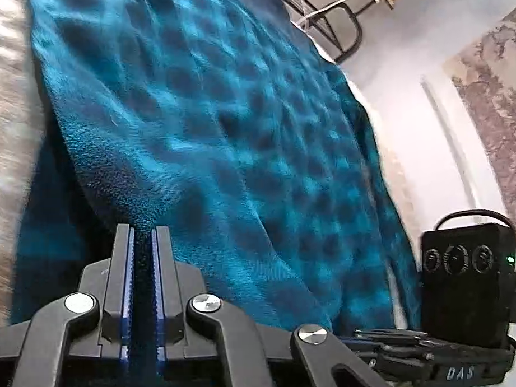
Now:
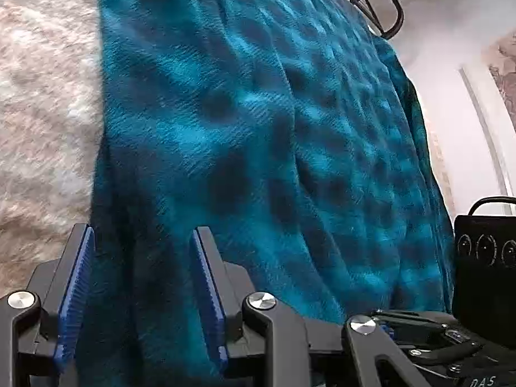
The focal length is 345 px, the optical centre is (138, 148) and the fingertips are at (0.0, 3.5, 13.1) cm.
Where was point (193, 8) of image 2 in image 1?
[117, 65]
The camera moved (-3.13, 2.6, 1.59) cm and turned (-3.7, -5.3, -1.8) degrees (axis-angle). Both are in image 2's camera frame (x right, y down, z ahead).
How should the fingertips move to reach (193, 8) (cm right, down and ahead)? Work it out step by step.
In image 1: (117, 65)
Lens distortion: too large to triangulate
Depth ≈ 23.5 cm
Right of the camera ≈ 4.0 cm
Down from the camera ≈ -10.2 cm
From the fingertips = (right, down, depth) - fingertips = (4.0, -10.2, 23.5) - (0.0, 3.5, 13.1) = (4.0, -13.7, 10.4) cm
Would closing now pinch that exact spot? no
